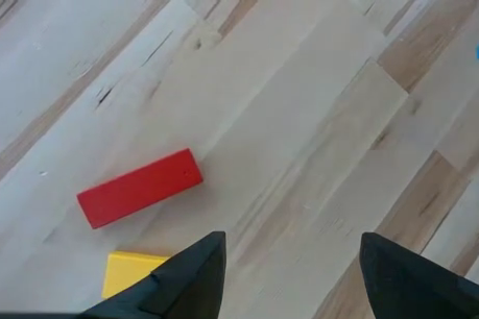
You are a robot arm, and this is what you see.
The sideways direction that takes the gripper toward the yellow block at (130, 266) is left.
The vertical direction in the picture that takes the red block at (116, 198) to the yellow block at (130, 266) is down.
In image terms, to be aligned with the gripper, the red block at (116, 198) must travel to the right.
